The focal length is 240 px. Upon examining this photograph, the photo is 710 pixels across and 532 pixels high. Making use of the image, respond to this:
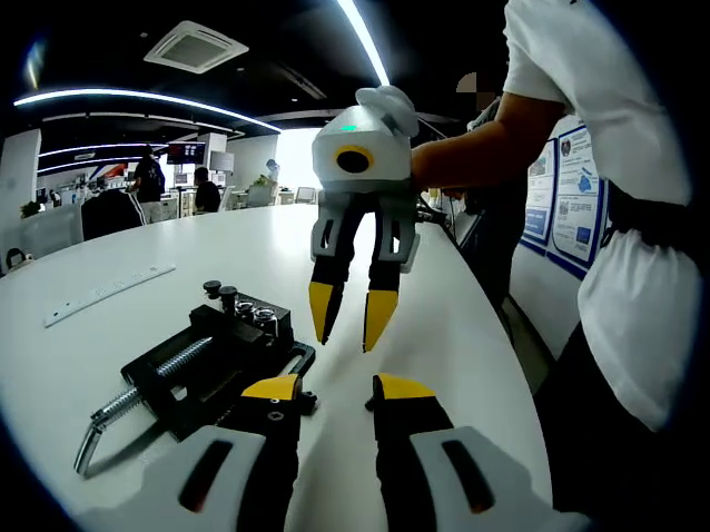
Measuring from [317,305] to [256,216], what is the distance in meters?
0.920

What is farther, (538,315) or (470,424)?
(538,315)

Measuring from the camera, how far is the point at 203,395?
11.7 cm

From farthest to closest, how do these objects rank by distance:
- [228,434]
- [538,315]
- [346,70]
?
1. [346,70]
2. [538,315]
3. [228,434]

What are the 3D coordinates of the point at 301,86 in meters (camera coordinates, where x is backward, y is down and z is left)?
(-3.216, -3.214, 0.925)

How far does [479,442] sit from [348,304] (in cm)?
28.3

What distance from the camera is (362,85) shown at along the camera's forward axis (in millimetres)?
3340

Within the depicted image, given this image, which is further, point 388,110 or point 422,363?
point 422,363

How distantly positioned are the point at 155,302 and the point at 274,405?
11.58 inches

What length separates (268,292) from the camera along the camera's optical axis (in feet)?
1.077

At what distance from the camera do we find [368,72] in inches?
114.39

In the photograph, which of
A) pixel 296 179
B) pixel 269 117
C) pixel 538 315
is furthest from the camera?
pixel 296 179

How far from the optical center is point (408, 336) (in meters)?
0.269

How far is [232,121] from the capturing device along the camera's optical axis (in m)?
4.530

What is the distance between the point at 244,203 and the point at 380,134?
4.024 meters

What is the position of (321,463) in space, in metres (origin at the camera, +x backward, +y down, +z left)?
(-0.112, 0.128, 0.021)

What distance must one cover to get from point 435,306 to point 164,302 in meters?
0.406

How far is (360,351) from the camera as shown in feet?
0.770

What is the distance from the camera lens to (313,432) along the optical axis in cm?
13.5

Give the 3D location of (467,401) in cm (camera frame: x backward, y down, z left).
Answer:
(-17.2, 12.3, -10.5)

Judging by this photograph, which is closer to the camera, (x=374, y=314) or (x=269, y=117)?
(x=374, y=314)

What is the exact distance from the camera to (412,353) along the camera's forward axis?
23.9cm

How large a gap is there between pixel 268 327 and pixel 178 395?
0.315 feet
